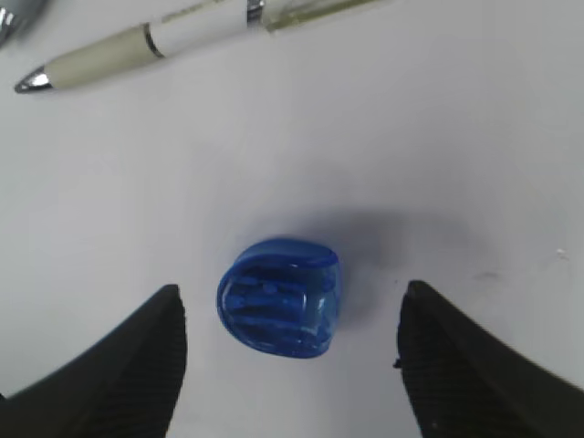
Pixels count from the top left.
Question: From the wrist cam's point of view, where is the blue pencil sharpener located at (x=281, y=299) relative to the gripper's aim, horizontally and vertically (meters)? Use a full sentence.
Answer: The gripper is lined up with the blue pencil sharpener located at (x=281, y=299) once it moves 0.002 metres left and 0.017 metres down.

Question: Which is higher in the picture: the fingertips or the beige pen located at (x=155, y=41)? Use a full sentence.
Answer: The beige pen located at (x=155, y=41) is higher in the picture.

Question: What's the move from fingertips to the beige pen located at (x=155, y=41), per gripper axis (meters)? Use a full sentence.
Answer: The move that takes the tool tip to the beige pen located at (x=155, y=41), in its own frame, is 0.042 metres left, 0.060 metres up and 0.056 metres forward.

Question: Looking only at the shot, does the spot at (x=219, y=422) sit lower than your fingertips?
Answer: Yes.

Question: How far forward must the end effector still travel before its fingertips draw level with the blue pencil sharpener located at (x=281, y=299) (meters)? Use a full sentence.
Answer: The fingertips would draw level with the blue pencil sharpener located at (x=281, y=299) after a forward move of 0.021 metres.

